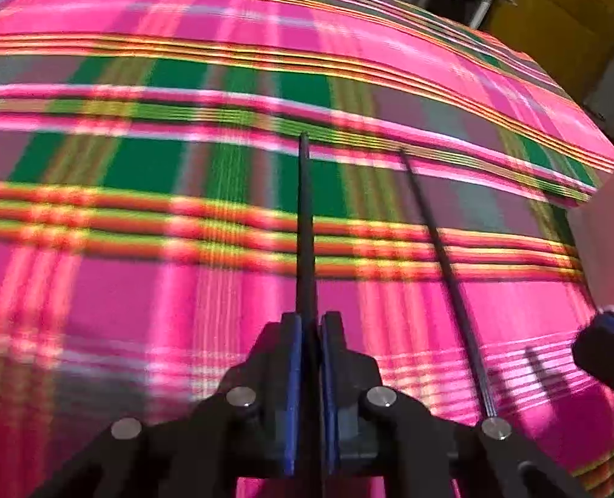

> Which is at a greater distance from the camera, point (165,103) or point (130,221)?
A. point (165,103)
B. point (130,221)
A
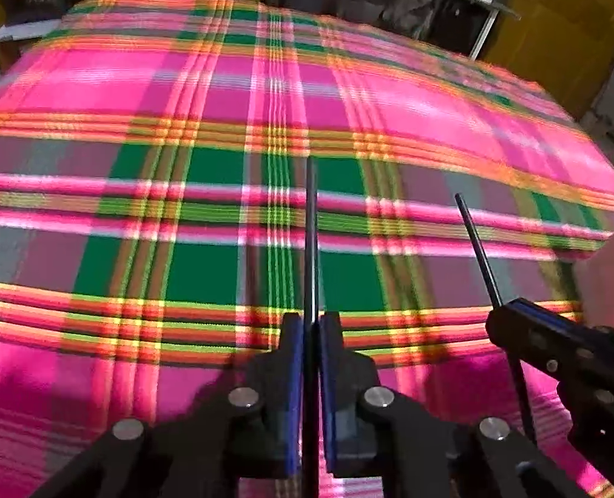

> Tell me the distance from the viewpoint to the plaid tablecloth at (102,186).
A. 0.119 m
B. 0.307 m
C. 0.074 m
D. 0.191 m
D
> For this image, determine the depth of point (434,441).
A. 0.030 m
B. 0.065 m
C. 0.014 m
B
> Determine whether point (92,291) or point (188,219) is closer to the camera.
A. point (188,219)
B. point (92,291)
B
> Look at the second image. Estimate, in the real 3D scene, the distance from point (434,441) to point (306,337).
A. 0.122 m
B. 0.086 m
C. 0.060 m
C
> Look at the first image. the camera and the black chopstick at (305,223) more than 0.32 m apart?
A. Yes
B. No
B
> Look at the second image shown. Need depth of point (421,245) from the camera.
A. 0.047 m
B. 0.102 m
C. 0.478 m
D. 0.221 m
D
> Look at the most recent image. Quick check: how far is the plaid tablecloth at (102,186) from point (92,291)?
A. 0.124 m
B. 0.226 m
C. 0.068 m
C
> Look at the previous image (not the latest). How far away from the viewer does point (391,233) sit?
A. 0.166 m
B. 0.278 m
A
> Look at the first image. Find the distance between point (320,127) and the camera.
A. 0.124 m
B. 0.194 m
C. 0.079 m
B
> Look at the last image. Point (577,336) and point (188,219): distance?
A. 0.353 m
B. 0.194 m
B
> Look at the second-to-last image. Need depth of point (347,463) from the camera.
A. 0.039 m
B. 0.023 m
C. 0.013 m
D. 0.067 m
D
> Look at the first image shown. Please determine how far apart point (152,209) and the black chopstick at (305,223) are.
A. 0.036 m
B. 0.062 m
B
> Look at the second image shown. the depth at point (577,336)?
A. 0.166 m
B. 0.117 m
B
